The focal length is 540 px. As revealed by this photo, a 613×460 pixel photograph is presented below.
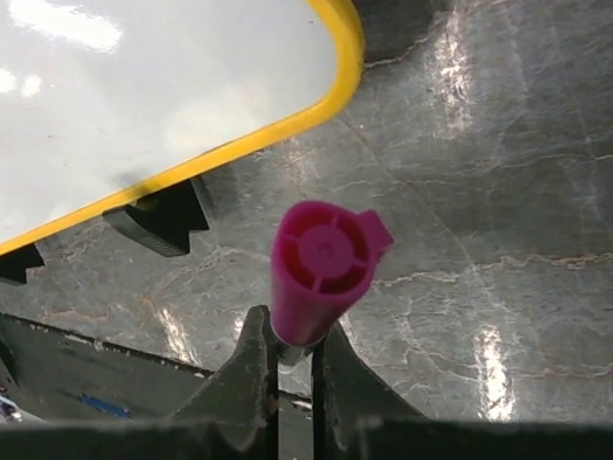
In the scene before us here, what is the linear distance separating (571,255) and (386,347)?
0.08 m

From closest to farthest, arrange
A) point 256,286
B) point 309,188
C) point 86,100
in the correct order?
point 86,100 → point 309,188 → point 256,286

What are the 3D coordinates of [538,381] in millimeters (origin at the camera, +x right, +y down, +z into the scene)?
(73, 48, 167)

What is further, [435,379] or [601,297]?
[435,379]

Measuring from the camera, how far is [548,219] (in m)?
0.14

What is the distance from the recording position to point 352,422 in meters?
0.08

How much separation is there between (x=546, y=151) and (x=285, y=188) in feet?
0.28

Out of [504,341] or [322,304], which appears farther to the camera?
[504,341]

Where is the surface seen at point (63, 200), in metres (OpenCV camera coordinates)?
(-0.092, -0.011, 0.203)

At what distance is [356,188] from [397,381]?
80 mm

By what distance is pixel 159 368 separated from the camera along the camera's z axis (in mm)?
304

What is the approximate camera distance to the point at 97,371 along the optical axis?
0.36 metres

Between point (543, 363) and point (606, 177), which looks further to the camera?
point (543, 363)

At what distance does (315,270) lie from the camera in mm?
61

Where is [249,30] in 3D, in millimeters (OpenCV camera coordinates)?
(-12, -44, 119)

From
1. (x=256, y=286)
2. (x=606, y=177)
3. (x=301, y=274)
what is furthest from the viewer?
(x=256, y=286)

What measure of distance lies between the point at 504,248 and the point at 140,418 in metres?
0.29

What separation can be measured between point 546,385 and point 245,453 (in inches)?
5.26

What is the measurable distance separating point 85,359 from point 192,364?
4.66 inches

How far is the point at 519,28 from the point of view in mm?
123

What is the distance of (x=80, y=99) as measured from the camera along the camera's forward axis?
148 mm

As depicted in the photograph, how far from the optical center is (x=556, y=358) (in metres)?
0.16

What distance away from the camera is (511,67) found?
128mm
